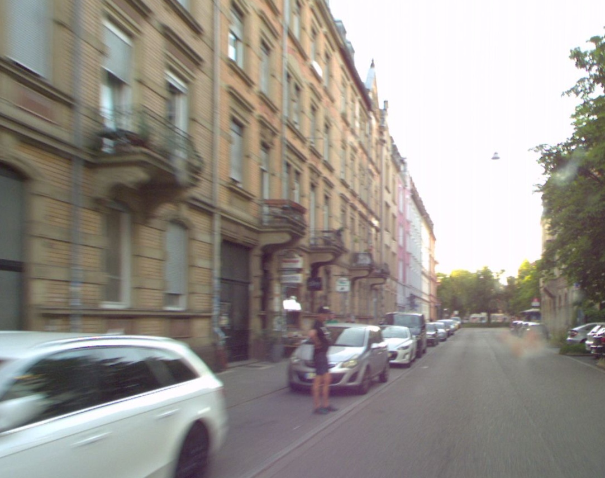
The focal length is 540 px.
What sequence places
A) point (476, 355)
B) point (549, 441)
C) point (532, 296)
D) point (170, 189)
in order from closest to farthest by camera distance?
point (549, 441)
point (170, 189)
point (476, 355)
point (532, 296)

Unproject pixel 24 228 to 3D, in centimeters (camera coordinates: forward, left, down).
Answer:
(992, 445, -9)

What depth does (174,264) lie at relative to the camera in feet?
45.9

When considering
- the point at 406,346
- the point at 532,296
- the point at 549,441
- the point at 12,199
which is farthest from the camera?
the point at 532,296

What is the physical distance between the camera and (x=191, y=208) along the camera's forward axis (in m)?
14.5

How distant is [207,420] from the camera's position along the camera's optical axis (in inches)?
203

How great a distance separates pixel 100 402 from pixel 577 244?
2157 cm

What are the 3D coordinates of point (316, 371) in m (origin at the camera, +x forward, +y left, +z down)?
(8.90, -0.26, 2.17)

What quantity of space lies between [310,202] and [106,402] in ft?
67.7

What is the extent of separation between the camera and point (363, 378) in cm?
1103

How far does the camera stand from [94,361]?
4.00 metres

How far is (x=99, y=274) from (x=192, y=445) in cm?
699

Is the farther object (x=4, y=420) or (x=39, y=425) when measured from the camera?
(x=39, y=425)

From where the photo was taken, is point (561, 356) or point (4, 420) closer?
point (4, 420)

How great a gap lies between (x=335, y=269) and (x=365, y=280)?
7.62m

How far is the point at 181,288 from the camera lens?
559 inches

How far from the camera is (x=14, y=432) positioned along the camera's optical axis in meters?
3.11

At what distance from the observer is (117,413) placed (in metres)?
3.89

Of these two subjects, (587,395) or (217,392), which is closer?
(217,392)

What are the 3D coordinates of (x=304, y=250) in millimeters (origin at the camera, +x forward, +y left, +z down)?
(23091, -229, 508)

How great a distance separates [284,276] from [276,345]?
304 cm

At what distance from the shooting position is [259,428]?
7.55 metres

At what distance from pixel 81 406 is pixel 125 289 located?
8.63 meters
